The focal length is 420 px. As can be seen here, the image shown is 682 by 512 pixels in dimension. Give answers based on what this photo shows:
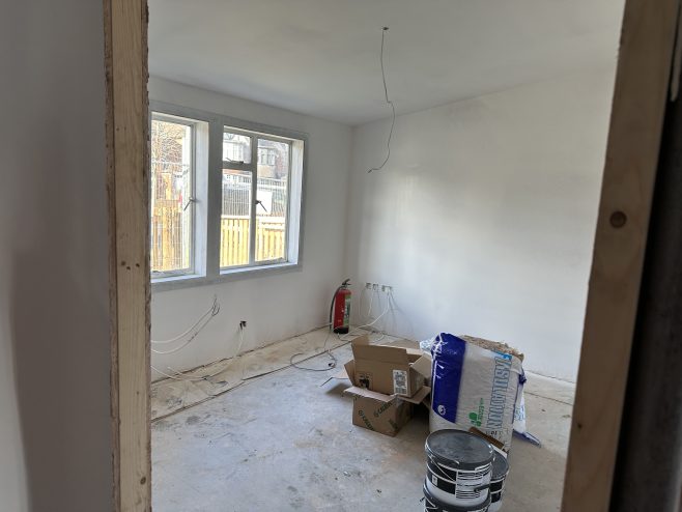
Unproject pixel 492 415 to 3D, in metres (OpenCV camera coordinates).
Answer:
(0.89, 0.93, 2.46)

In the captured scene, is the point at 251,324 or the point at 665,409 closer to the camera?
the point at 665,409

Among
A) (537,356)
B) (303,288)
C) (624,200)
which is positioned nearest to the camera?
(624,200)

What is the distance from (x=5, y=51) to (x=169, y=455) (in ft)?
7.58

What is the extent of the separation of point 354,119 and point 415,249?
1613mm

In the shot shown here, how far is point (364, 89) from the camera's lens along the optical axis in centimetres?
372

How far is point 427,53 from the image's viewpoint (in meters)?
2.99

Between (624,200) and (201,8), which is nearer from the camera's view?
(624,200)

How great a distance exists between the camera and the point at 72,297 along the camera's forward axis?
3.21ft

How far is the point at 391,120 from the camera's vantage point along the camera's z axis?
4.75 m

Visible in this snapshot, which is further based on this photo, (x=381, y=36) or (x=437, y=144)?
(x=437, y=144)

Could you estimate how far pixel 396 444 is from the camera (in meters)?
2.76

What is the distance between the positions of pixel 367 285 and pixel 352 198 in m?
1.09

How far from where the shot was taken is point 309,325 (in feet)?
16.0

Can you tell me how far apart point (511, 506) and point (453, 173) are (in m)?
3.08

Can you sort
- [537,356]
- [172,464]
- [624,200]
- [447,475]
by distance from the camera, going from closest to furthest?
[624,200]
[447,475]
[172,464]
[537,356]

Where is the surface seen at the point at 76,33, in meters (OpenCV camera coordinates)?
(-0.58, -0.49, 0.92)

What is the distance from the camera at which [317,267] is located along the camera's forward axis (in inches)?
193

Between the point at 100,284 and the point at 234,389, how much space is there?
2.57 meters

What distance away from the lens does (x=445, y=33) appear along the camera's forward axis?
2.68 m

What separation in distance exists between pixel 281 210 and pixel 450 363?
2.62 m

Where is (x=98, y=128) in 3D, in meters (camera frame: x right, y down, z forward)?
(-0.56, -0.30, 0.97)

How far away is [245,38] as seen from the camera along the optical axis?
8.51ft
